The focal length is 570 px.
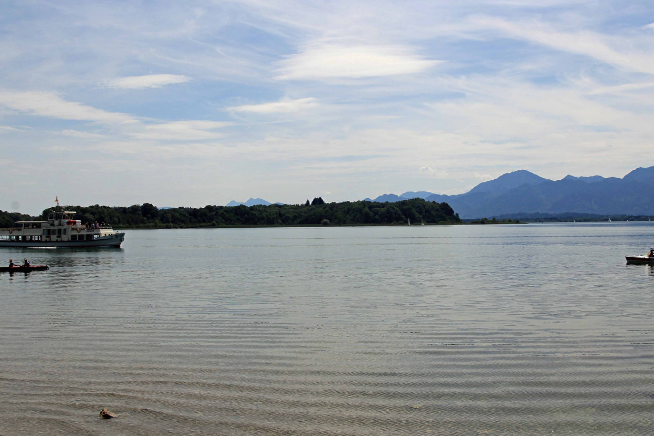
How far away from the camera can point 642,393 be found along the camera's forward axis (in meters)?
14.2

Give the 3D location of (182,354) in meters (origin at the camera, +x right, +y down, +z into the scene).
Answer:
(-4.96, 4.69, 19.95)

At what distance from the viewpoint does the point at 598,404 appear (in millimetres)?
13330

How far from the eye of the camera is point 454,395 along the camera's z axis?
47.3 ft

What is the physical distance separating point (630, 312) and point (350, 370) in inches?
701

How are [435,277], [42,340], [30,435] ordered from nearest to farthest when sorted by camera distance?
[30,435], [42,340], [435,277]

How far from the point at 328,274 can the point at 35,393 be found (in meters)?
37.5

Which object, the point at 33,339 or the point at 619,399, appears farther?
the point at 33,339

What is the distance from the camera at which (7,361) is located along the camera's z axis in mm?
19454

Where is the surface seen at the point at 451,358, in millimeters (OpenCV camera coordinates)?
(4056, 4577, 18350)

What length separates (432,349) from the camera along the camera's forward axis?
64.7 feet

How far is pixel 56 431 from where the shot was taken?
40.8 feet

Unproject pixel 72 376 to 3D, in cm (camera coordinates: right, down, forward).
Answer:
(-742, 464, 1722)

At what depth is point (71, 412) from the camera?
44.8ft

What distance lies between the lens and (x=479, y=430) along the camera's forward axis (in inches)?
467

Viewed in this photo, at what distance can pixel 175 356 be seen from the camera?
774 inches

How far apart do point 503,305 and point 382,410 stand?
745 inches

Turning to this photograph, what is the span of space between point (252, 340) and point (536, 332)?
1128cm

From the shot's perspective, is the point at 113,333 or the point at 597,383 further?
the point at 113,333

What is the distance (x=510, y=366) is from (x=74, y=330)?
60.1ft

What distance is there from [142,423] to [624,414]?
1078cm

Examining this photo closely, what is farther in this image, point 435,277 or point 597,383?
point 435,277

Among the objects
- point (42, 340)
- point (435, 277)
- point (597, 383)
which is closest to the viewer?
point (597, 383)
